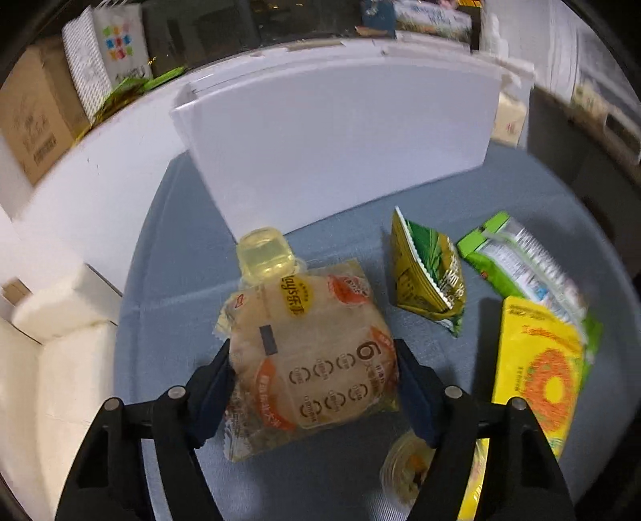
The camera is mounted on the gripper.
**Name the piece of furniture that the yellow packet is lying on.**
The blue-grey table

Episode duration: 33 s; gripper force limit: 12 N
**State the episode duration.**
The episode duration is 33 s.

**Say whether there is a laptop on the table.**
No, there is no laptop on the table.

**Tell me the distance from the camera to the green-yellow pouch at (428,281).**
Depth: 114 millimetres.

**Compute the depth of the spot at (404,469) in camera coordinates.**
About 73 millimetres from the camera.

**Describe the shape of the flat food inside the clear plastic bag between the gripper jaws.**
Round and flat

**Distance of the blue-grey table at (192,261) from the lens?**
That's 188 millimetres.

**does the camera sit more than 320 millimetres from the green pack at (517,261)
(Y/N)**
N

